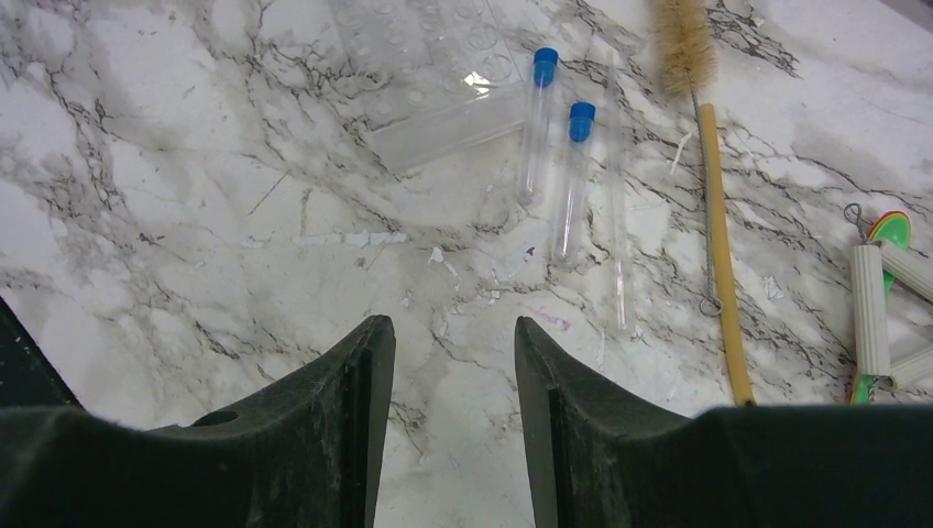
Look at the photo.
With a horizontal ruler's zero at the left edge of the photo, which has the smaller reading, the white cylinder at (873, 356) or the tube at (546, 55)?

the tube

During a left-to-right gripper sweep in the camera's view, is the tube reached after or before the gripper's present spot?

after

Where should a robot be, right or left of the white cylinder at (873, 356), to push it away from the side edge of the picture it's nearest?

right

